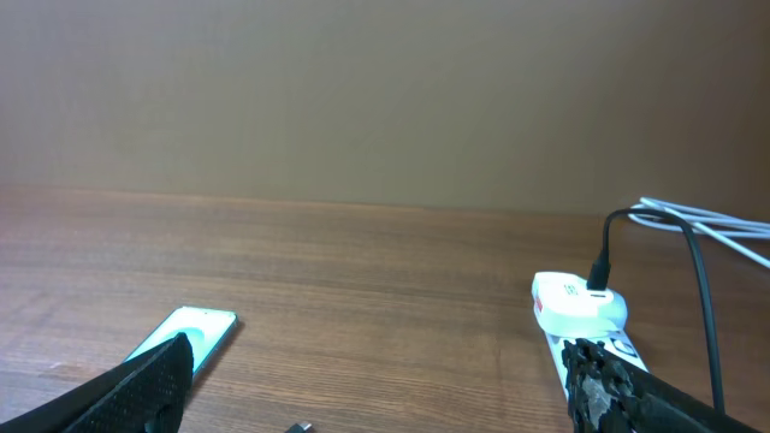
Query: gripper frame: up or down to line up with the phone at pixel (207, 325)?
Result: Down.
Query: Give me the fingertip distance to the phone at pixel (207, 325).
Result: About 12.7 in.
